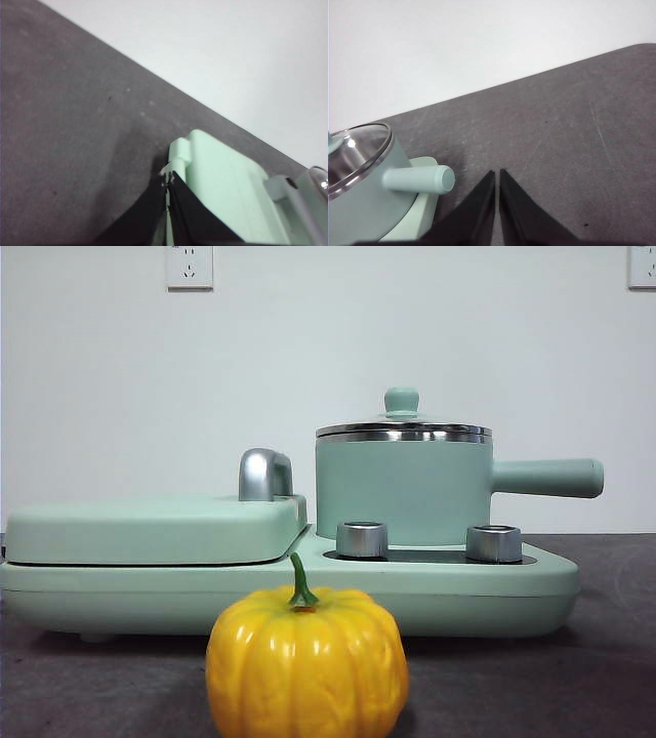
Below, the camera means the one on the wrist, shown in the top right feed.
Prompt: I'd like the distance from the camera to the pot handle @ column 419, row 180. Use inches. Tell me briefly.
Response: In this image, the depth of the pot handle @ column 419, row 180 is roughly 10.1 in.

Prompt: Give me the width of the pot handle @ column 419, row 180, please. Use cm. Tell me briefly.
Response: The pot handle @ column 419, row 180 is approximately 2.9 cm in width.

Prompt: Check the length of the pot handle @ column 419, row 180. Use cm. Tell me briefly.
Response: The overall length of the pot handle @ column 419, row 180 works out to 8.9 cm.

